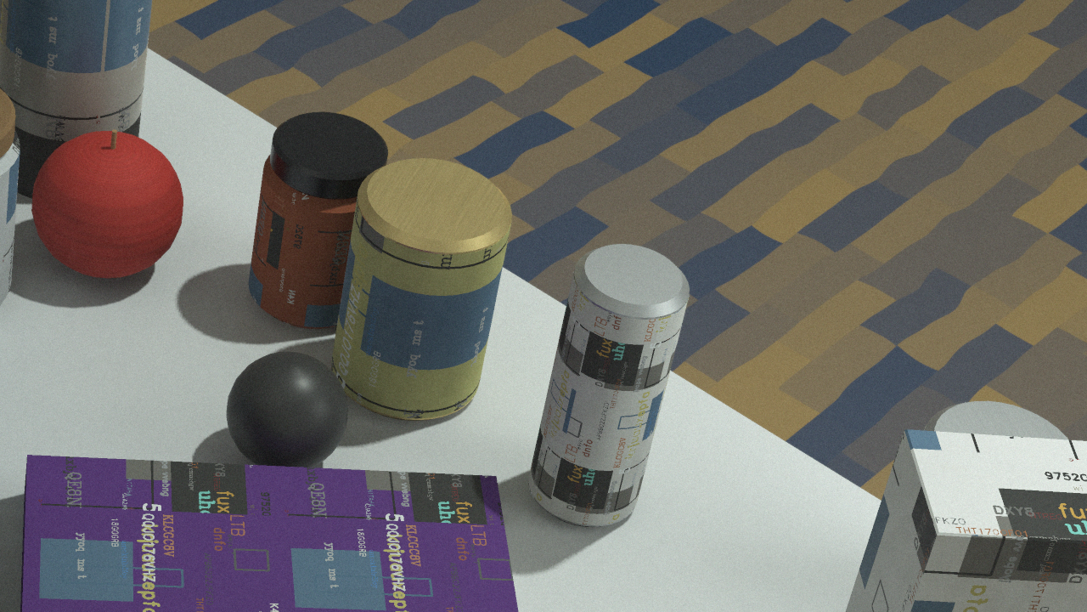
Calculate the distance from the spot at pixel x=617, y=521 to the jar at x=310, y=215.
0.7 ft
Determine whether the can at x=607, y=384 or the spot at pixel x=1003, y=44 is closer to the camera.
The can at x=607, y=384
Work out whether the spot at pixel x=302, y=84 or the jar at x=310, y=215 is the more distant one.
The spot at pixel x=302, y=84
